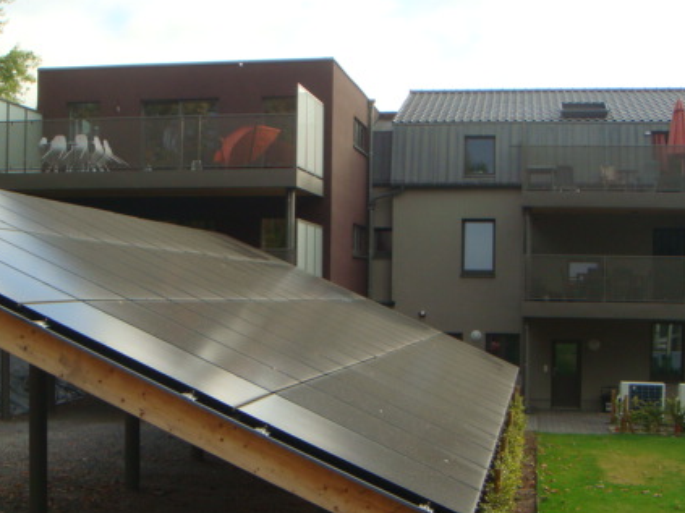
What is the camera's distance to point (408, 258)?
27995 millimetres

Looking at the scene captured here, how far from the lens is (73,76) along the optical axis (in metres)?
25.4

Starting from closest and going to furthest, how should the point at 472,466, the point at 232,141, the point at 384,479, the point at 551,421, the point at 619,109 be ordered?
the point at 384,479
the point at 472,466
the point at 232,141
the point at 551,421
the point at 619,109

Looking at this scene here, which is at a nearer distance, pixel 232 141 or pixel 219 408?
pixel 219 408

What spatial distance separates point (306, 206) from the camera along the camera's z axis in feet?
79.4

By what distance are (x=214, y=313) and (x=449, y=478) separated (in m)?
3.80

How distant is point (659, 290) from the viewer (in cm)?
2465

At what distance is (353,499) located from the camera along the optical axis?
6.47m

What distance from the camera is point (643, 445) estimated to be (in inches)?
828

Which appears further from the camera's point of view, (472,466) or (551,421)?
(551,421)

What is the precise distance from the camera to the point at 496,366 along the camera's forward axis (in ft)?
59.6

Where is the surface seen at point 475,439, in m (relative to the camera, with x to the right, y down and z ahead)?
(1.19, 1.64, 9.03)

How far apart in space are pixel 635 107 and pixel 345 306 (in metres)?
17.4

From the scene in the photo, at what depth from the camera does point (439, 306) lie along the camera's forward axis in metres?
27.8

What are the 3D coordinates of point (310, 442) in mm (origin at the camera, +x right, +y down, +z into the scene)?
(-215, 1233, 6630)

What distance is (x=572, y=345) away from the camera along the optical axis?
27518 mm

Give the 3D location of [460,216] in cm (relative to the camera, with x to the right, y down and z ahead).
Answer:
(326, -112, 2798)

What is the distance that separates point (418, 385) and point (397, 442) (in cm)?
347

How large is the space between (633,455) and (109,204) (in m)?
13.1

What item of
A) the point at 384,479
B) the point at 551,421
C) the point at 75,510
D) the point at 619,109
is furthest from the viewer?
the point at 619,109

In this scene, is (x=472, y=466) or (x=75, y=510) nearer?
(x=472, y=466)

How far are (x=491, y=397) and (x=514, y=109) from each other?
19513 mm

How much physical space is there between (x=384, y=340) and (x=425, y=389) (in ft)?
11.0
